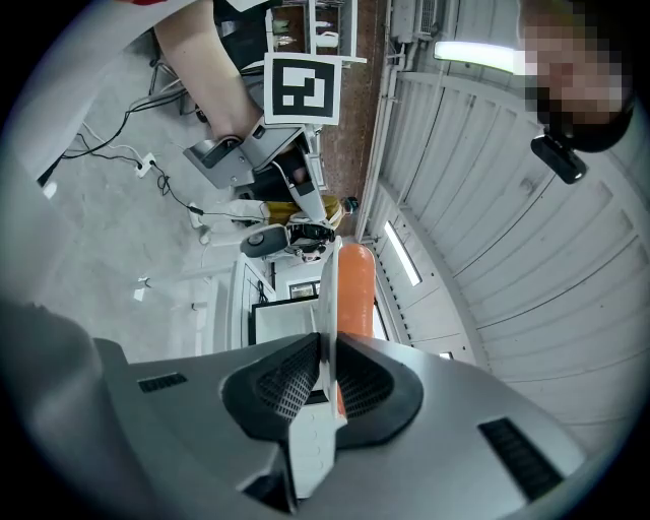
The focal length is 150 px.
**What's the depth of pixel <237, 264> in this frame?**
roughly 70.6 cm

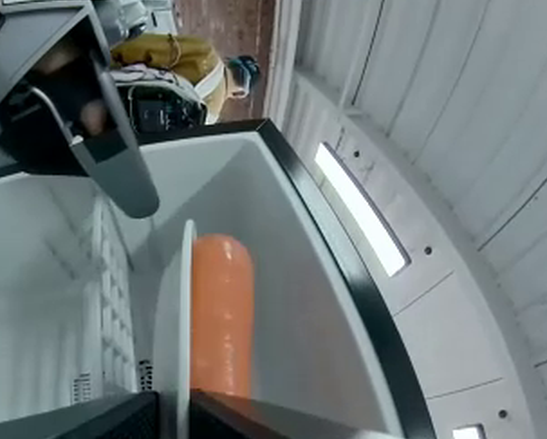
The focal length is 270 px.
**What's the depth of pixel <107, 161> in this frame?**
roughly 13.0 cm

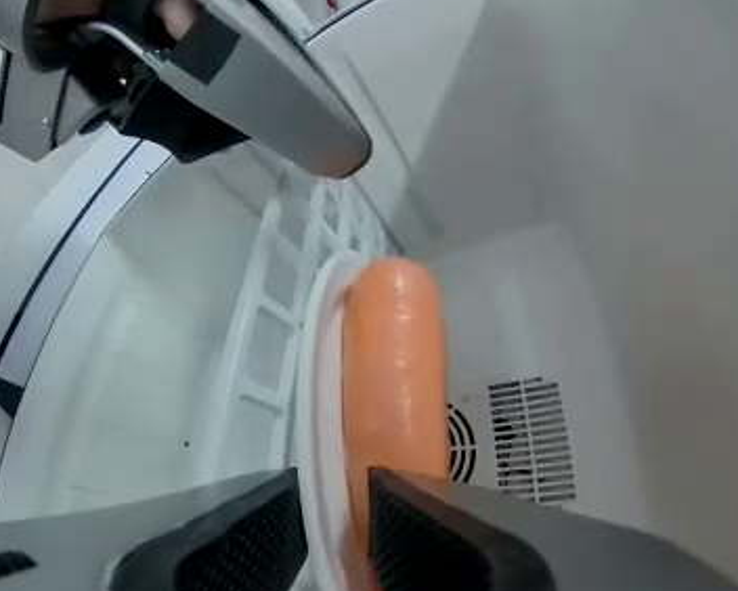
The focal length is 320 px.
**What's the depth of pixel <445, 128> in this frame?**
roughly 19.5 cm

